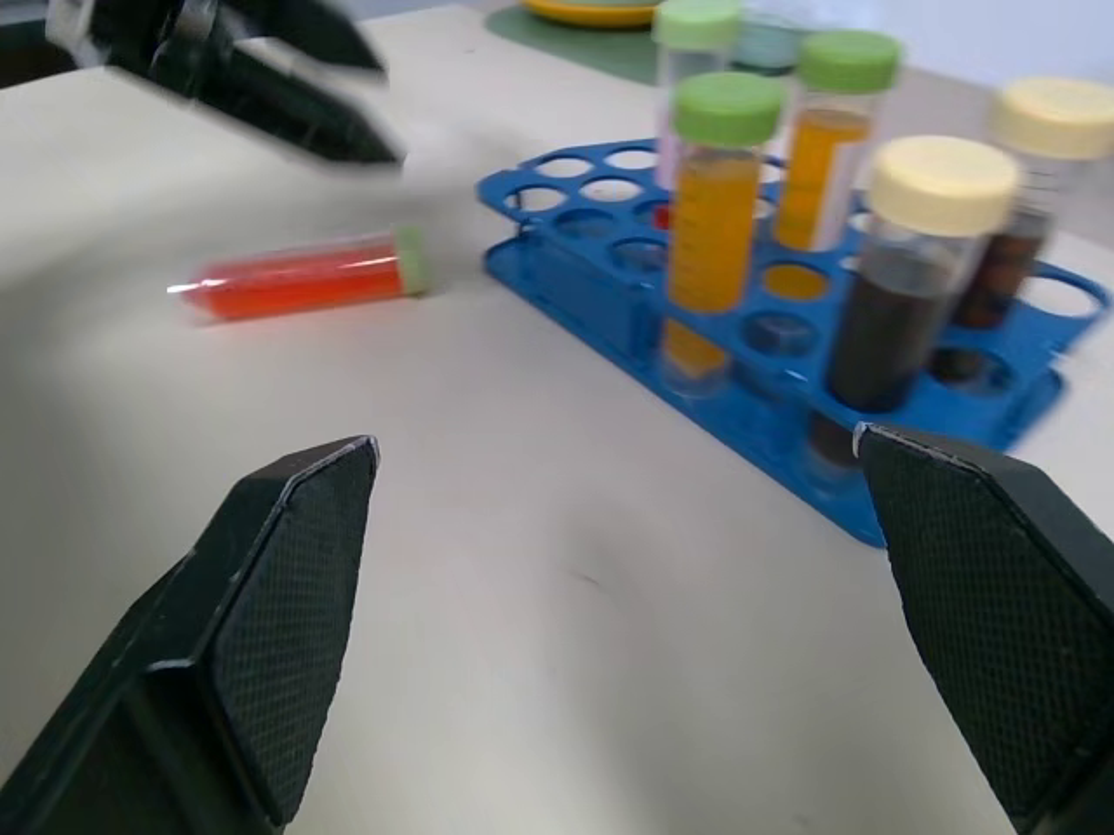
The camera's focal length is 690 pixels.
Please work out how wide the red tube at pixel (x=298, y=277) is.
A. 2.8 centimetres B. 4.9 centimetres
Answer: A. 2.8 centimetres
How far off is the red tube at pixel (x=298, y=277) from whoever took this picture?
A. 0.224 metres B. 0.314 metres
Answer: B. 0.314 metres
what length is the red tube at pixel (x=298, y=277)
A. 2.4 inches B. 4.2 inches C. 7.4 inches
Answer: B. 4.2 inches
